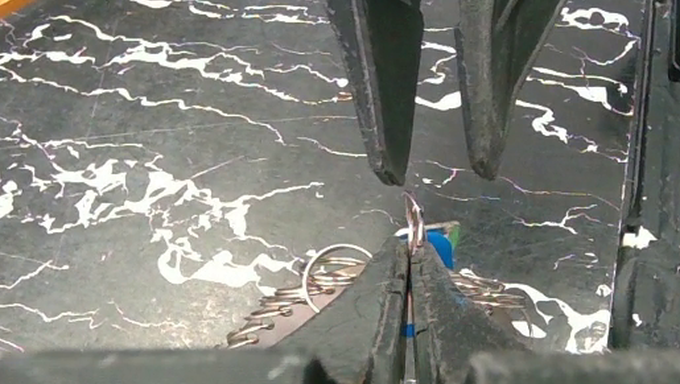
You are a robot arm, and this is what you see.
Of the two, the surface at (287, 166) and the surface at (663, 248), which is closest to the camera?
surface at (663, 248)
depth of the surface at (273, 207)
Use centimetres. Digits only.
30.7
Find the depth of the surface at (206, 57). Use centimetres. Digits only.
38.6
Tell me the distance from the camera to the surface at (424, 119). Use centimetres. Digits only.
33.5
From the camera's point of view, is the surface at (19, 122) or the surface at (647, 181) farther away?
surface at (19, 122)
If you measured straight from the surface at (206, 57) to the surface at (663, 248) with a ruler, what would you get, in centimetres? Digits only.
29.9
